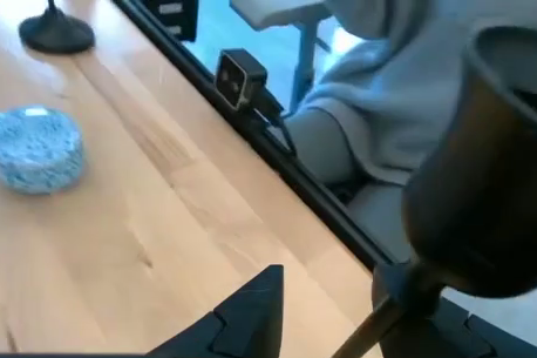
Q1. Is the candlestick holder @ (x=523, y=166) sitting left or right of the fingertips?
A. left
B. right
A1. B

